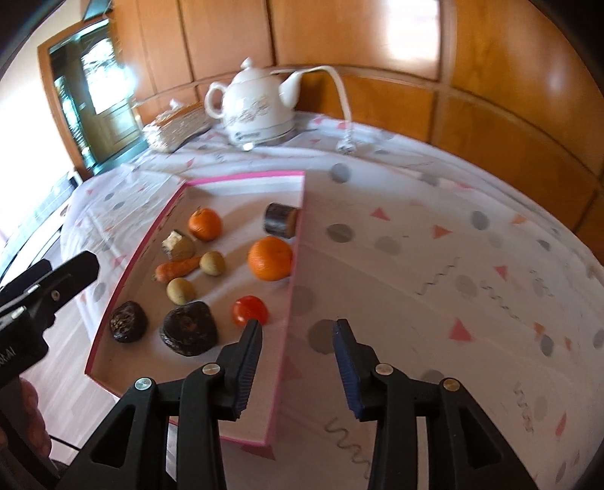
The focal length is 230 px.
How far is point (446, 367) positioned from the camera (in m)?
0.15

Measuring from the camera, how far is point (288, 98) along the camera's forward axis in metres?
0.40

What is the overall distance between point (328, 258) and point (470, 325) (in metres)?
0.17

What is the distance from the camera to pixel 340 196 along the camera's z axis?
1.008 feet

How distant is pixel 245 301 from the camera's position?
184mm

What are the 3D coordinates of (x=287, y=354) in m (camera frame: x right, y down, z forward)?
(-0.012, 0.087, 0.171)

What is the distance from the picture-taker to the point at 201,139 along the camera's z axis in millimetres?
549

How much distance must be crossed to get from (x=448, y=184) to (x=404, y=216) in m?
0.10

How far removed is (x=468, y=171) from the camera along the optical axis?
1.095ft

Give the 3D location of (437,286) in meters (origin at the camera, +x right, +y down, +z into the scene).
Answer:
(0.142, 0.041, 0.211)

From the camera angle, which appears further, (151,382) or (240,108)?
(240,108)

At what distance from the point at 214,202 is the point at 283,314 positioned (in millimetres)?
205

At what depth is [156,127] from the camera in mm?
473

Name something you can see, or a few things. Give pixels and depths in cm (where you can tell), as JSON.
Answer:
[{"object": "large orange", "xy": [270, 258], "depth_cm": 19.6}, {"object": "red tomato", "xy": [250, 310], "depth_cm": 17.9}, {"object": "pink-rimmed tray", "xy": [298, 241]}]

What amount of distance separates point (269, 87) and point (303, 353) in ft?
1.48

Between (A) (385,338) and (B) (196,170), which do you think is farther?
(B) (196,170)

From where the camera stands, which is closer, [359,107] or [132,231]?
[132,231]

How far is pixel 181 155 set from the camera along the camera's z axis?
479 mm
